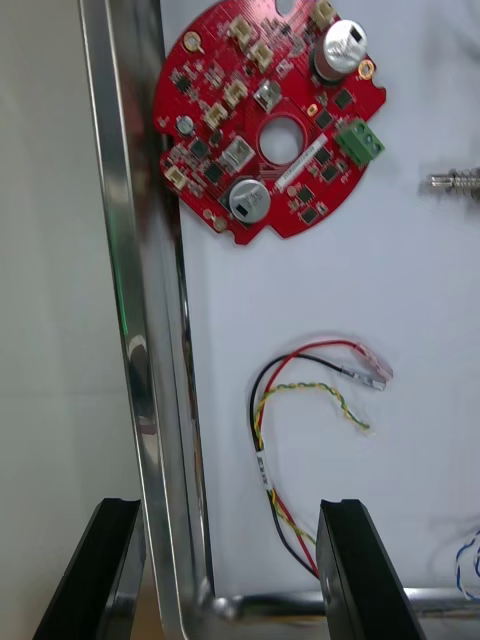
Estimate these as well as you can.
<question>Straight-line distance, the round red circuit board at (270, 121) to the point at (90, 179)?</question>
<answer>3.2 inches</answer>
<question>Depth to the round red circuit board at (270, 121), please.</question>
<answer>6.3 inches</answer>
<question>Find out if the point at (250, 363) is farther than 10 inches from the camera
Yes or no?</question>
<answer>no</answer>
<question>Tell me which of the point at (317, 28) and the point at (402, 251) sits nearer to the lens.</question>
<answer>the point at (317, 28)</answer>
